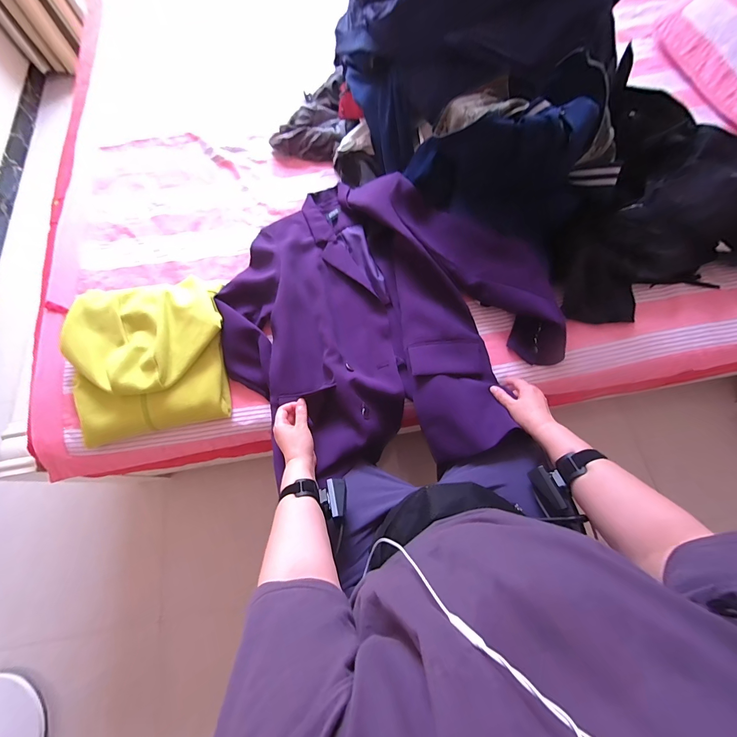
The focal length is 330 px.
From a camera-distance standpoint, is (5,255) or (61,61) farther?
(61,61)

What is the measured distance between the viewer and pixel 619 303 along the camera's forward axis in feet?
2.429

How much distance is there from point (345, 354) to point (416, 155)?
0.493 m

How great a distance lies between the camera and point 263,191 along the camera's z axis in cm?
87.4

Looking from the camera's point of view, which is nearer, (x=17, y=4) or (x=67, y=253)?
(x=67, y=253)

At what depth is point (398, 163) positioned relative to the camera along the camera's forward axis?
0.795 meters

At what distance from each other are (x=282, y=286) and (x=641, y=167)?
92.8 centimetres

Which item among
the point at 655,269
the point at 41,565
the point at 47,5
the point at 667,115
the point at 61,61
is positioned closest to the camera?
the point at 655,269

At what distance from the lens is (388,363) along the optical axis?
0.710 m

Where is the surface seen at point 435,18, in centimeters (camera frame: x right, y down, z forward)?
(12.9, -68.0, 64.6)

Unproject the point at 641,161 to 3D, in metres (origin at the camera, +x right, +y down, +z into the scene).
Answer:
(0.675, -0.511, 0.823)

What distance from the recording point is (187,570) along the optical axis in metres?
1.054

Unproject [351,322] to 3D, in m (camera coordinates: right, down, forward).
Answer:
(-0.039, -0.102, 0.734)

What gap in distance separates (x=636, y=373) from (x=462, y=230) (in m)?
0.506

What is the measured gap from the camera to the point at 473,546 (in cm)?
36.9

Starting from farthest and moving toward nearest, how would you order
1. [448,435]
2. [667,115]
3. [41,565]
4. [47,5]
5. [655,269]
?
[47,5] > [41,565] > [667,115] > [655,269] > [448,435]

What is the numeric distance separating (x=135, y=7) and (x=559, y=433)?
1747 mm

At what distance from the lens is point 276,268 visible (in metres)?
0.760

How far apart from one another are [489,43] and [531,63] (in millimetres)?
101

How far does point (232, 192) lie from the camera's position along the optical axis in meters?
0.876

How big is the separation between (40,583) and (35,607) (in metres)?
0.071

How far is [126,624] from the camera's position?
100.7 cm

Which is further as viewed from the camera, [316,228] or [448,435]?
[316,228]
